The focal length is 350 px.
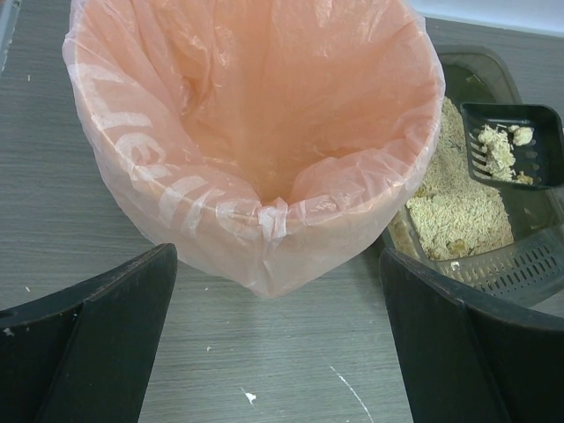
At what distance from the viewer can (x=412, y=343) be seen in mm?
112

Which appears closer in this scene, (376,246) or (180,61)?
(180,61)

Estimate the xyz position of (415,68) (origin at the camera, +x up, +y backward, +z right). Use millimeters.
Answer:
(103, -244, 96)

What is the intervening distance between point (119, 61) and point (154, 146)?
0.246 ft

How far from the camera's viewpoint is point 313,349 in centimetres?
39.9

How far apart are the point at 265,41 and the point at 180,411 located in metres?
0.372

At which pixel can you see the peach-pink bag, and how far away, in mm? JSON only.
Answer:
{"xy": [256, 132], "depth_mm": 392}

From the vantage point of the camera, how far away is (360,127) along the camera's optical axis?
0.977 ft

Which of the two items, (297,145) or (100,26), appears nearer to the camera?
(100,26)

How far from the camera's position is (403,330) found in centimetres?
12.1

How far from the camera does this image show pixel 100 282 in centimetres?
9.9

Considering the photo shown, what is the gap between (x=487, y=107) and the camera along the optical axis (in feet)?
1.269

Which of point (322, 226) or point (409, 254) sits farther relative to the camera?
point (409, 254)

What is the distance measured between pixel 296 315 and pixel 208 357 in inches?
4.29

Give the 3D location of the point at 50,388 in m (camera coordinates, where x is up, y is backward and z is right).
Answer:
(-0.036, -0.070, -0.047)

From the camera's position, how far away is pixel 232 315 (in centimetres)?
39.4

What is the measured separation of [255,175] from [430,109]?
23.7 cm

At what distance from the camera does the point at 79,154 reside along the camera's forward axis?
1.381 feet
